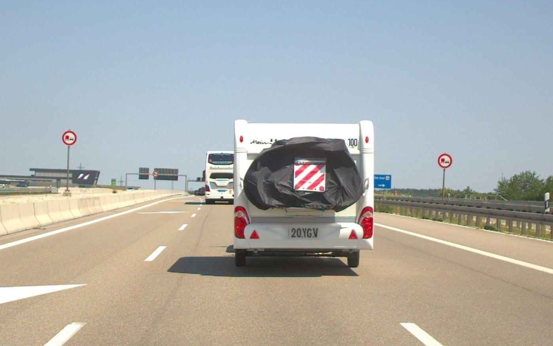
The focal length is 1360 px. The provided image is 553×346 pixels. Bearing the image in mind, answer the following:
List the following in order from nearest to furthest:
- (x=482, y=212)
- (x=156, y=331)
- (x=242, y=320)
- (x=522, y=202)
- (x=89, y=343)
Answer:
1. (x=89, y=343)
2. (x=156, y=331)
3. (x=242, y=320)
4. (x=522, y=202)
5. (x=482, y=212)

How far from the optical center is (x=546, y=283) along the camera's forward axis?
828 inches

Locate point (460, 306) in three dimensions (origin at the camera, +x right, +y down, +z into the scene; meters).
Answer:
(2.29, 1.65, 16.93)

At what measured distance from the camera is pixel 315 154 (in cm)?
2036

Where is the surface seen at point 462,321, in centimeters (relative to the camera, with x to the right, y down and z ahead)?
(206, 163, 1503)

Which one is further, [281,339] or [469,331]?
[469,331]

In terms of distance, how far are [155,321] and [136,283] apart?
5682mm

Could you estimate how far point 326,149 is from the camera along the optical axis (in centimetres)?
2034

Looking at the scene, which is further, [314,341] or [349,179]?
[349,179]

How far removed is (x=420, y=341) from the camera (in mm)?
13074

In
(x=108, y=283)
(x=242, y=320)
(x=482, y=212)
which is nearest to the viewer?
(x=242, y=320)

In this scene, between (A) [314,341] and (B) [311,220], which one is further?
(B) [311,220]

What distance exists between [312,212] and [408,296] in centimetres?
284

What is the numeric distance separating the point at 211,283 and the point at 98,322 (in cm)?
586

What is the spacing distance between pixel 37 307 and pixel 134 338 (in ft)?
10.5

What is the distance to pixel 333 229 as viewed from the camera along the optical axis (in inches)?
815

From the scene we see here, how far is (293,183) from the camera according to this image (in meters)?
20.2

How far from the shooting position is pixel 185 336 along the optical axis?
521 inches

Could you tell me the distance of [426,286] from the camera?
66.5 feet

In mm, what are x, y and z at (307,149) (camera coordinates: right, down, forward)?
(469, -347, 20292)

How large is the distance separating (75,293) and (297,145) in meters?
4.13

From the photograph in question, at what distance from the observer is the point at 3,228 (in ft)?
119

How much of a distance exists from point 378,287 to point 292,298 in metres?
2.63
